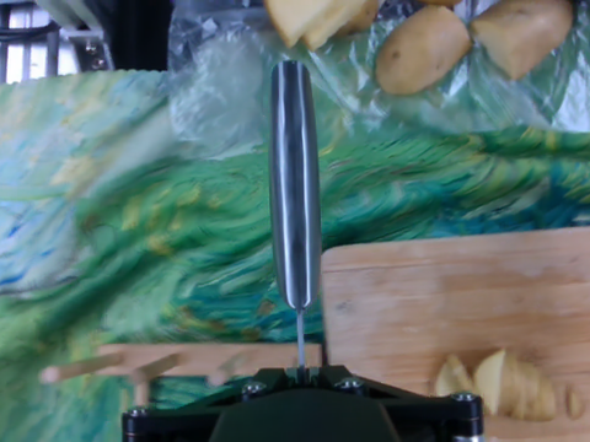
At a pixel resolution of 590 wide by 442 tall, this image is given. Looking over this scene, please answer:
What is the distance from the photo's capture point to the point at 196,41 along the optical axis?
40.7 cm

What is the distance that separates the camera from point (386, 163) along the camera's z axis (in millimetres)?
411

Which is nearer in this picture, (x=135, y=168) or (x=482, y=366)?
(x=482, y=366)

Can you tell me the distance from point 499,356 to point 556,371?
4.3 centimetres

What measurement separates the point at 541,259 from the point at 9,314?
377 millimetres

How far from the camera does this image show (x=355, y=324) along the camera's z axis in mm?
385

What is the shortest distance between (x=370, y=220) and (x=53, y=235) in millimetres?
236

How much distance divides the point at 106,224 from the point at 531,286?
12.15 inches

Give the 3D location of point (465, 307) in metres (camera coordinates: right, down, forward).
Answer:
(0.117, 0.060, 0.379)

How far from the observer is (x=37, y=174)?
1.419 feet

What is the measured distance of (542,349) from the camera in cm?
37.4

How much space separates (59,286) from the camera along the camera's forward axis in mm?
408

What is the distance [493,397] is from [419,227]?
0.414 feet

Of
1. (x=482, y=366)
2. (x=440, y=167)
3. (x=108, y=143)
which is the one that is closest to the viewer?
(x=482, y=366)

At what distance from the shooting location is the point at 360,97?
0.422m

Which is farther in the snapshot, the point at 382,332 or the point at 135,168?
the point at 135,168

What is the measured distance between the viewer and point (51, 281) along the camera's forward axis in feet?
1.343

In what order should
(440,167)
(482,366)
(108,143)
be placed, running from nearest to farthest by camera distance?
(482,366) < (440,167) < (108,143)

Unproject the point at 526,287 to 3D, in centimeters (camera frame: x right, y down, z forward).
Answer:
(16.0, 4.6, 37.9)

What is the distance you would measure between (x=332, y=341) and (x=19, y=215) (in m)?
0.255

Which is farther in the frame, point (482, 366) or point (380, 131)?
point (380, 131)

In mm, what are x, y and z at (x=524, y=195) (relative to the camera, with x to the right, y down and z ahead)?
(165, -18, 396)

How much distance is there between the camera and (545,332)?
37.4 centimetres
